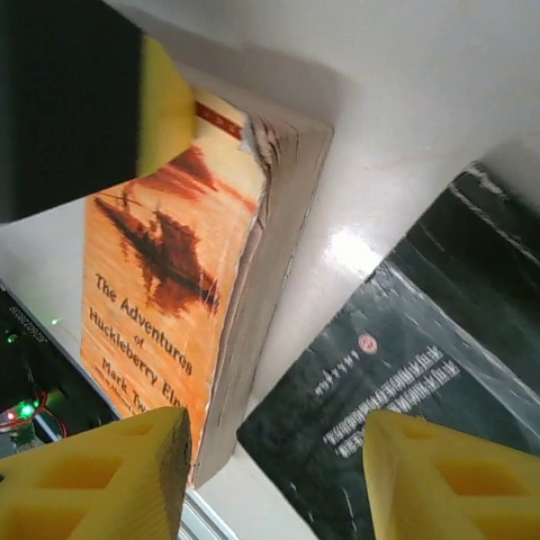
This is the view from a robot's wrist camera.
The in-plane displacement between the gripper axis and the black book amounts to 5.7 cm to the right and 0.5 cm up.
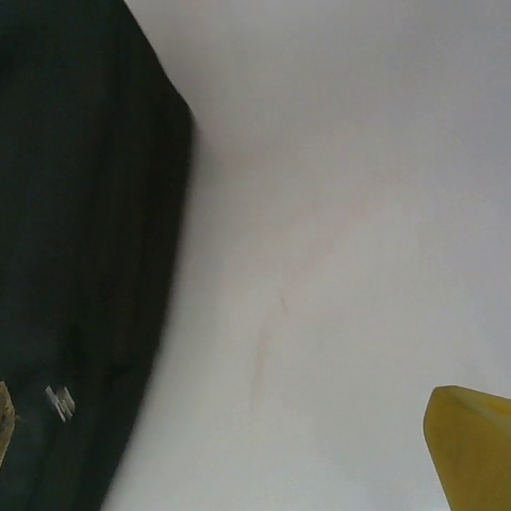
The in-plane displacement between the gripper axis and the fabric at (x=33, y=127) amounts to 8.6 cm to the left and 3.9 cm up.
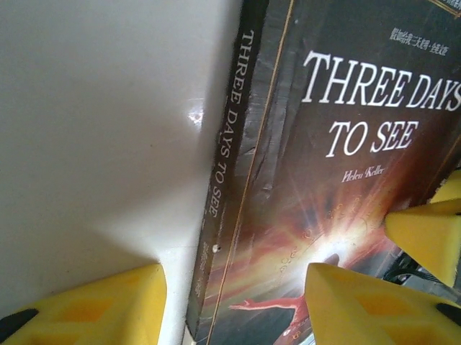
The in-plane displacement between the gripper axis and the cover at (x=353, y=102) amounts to 3.8 cm to the right and 5.3 cm up.
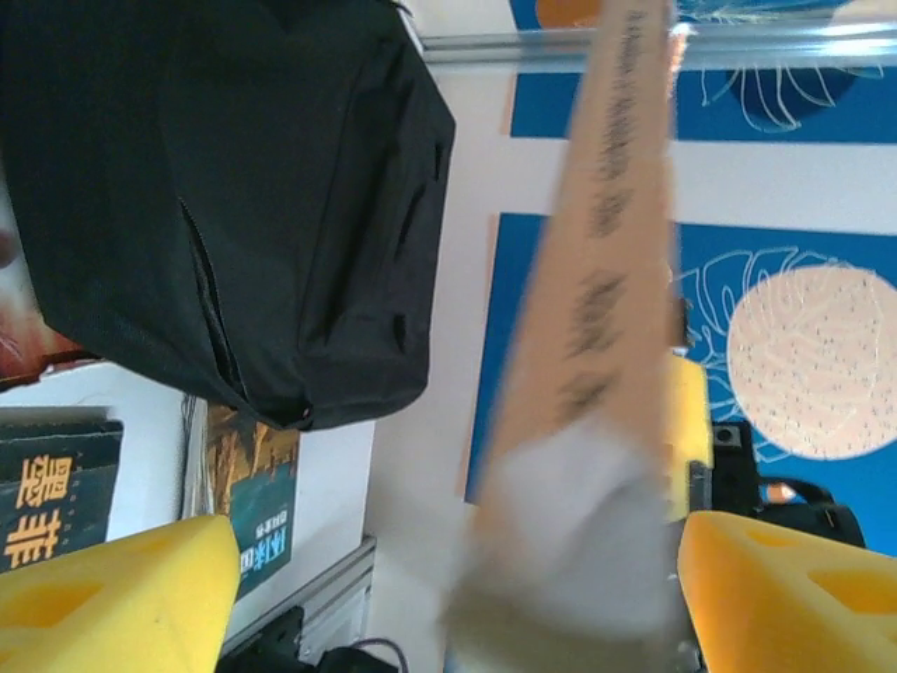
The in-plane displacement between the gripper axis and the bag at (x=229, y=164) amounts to 11.8 cm to the left and 2.8 cm up.
